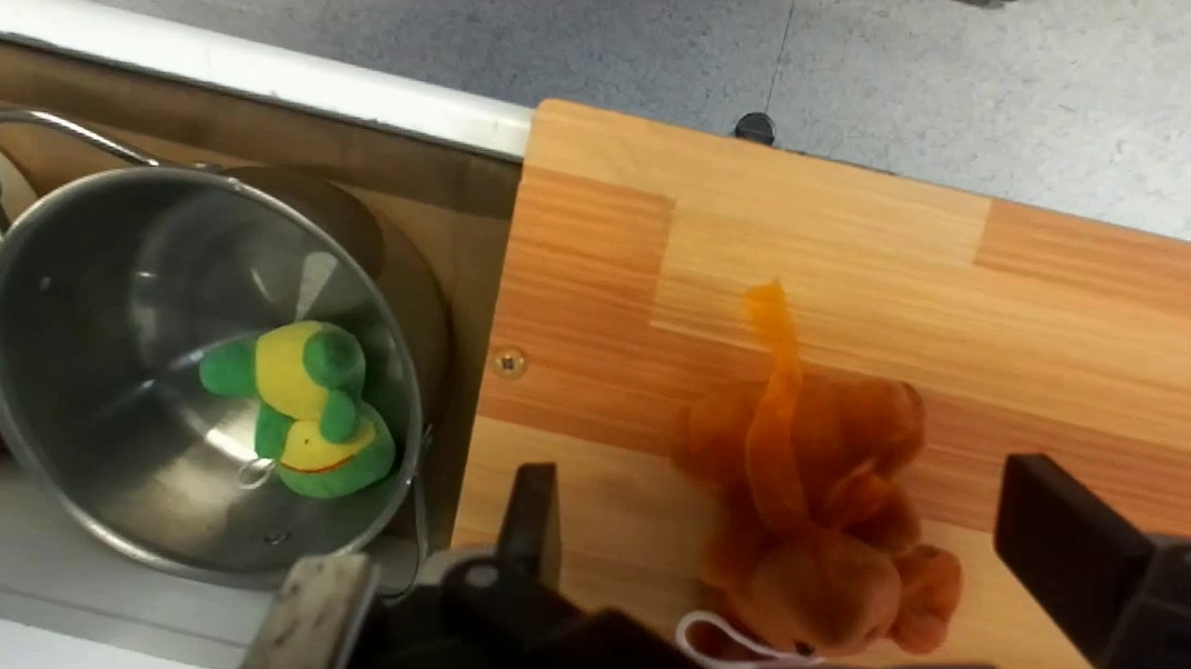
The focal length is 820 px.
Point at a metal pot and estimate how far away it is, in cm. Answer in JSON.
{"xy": [166, 257], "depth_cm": 28.1}
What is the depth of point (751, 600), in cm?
20.7
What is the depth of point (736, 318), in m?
0.21
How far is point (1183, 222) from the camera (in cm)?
71.4
